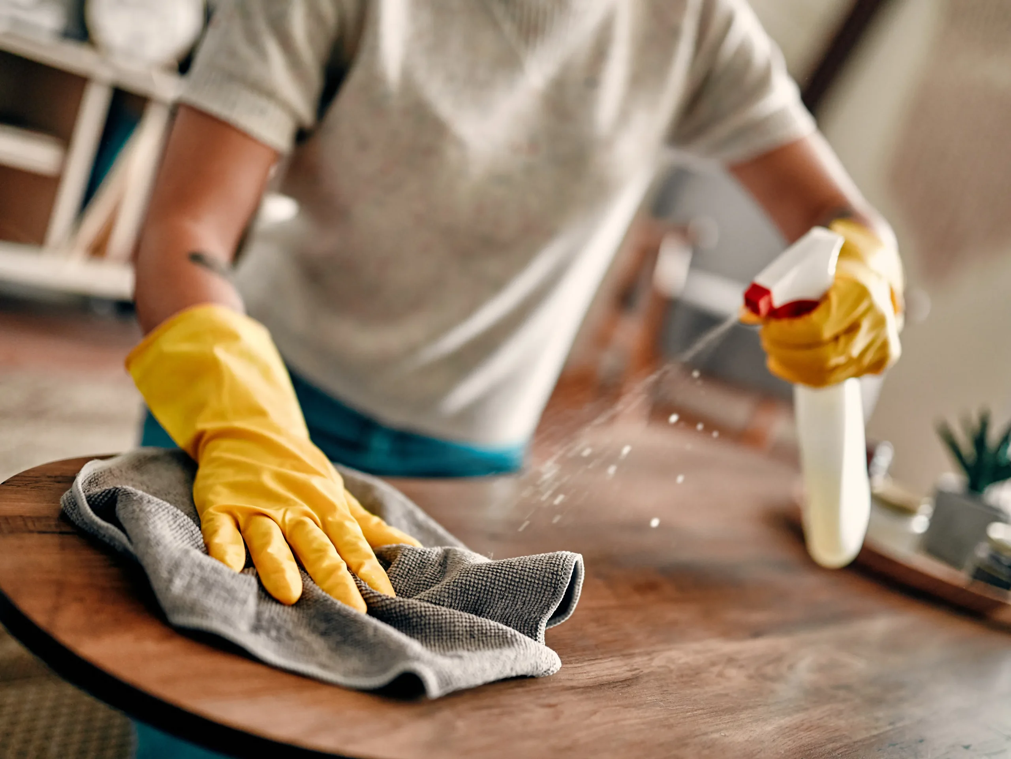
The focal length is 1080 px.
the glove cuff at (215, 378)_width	13 cm
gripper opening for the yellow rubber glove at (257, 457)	9 cm
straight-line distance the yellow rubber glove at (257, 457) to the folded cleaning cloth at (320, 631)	16 cm
